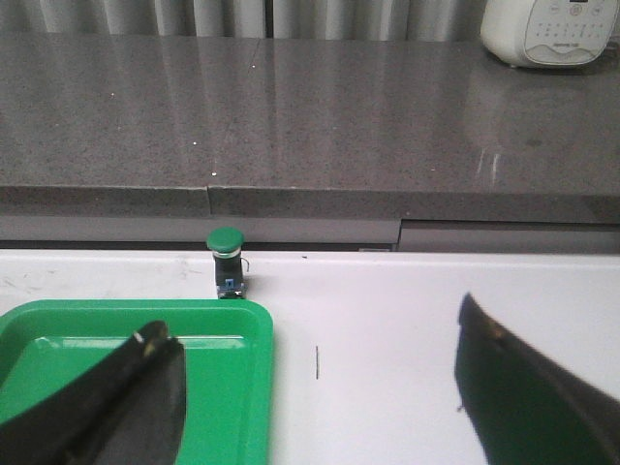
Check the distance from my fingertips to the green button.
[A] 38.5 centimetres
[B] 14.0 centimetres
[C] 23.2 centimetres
A
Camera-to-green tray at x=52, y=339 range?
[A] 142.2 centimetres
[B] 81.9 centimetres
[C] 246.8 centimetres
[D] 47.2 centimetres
D
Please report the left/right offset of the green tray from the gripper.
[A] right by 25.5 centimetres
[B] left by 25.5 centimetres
B
